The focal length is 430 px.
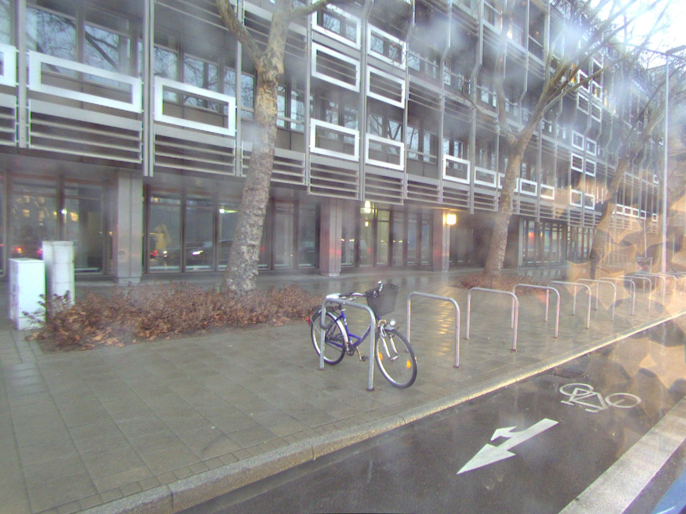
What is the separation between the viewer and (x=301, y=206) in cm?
2102

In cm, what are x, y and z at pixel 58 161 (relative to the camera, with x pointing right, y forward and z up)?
(-726, 1121, 236)

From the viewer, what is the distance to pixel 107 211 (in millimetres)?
14254

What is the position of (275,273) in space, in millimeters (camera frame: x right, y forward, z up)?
(-2624, 16896, -619)

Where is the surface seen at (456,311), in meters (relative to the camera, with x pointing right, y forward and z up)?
(2.60, 9.60, -1.19)

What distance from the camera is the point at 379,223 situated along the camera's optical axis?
78.4 feet

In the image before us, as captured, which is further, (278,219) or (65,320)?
(278,219)

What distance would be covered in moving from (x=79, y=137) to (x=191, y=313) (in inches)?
278

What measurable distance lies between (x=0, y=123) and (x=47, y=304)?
6.60 metres

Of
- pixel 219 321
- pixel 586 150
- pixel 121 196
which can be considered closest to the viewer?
pixel 219 321

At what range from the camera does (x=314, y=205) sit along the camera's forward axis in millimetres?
21357

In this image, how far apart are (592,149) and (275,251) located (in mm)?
25490

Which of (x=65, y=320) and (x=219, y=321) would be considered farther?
(x=219, y=321)

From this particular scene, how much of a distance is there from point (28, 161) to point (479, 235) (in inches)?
962

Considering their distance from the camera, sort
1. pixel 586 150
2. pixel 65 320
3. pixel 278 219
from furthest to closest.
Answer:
pixel 586 150 → pixel 278 219 → pixel 65 320

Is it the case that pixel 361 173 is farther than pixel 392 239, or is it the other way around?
pixel 392 239

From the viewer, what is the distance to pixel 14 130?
10.2 meters

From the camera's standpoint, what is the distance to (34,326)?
6.28 metres

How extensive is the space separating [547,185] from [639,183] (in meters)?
24.2

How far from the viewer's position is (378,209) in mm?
22350

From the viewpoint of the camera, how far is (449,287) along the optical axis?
46.9 feet

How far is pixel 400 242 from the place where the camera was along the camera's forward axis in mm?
24422

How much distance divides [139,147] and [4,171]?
4887 millimetres
